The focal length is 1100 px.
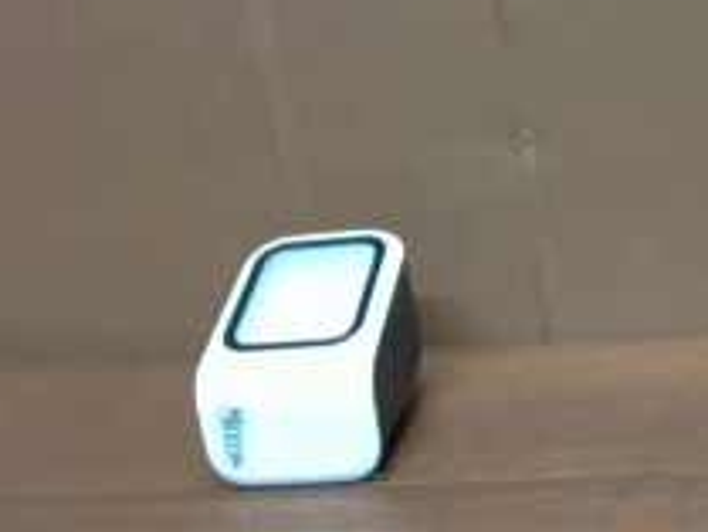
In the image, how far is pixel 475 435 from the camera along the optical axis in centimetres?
56.0

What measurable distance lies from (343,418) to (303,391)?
0.023 m

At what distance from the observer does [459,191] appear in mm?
647

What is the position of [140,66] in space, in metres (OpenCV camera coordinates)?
(-0.118, -0.114, 0.697)

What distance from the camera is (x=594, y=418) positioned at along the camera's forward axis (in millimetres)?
548

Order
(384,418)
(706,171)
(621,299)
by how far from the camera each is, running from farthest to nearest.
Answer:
(621,299) → (706,171) → (384,418)

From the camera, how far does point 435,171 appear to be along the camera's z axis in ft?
2.127

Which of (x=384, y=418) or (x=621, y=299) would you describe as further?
(x=621, y=299)

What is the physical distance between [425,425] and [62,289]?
0.301 meters

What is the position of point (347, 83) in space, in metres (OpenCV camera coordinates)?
(0.000, -0.102, 0.650)

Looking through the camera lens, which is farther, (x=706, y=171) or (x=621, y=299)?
(x=621, y=299)

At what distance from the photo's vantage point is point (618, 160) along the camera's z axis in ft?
1.982

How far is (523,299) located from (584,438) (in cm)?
14.1

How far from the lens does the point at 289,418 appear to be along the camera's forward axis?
21.11 inches

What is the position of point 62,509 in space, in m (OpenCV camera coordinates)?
(-0.141, 0.123, 0.582)

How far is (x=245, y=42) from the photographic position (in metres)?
0.666

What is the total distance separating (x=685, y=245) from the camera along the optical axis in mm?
605

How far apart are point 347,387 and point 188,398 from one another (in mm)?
187

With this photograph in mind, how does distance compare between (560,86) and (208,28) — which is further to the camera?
(208,28)

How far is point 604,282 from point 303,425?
8.04 inches

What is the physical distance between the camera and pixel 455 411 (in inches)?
23.30

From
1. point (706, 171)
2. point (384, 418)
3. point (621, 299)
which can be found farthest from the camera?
point (621, 299)

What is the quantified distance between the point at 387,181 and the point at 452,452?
0.183 m
